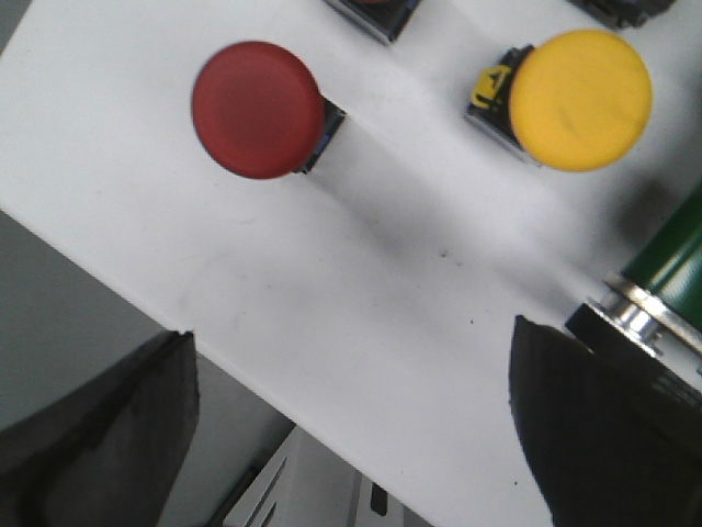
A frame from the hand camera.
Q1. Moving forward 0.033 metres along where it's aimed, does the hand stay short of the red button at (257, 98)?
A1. yes

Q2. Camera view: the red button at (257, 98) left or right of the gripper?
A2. left

